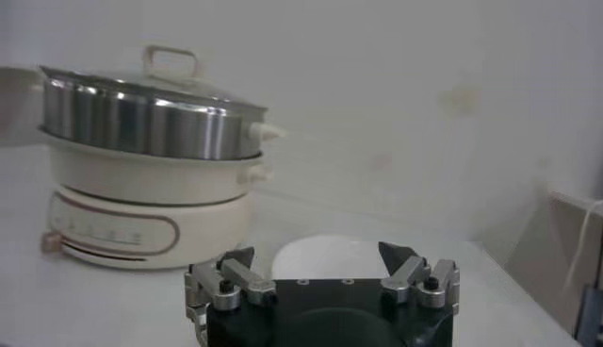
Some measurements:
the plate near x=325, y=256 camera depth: 49.2 centimeters
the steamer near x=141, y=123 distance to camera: 33.1 centimeters
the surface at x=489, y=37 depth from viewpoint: 69.4 centimeters
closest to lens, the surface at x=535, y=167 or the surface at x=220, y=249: The surface at x=220, y=249
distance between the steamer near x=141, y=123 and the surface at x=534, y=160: 81.3 centimeters
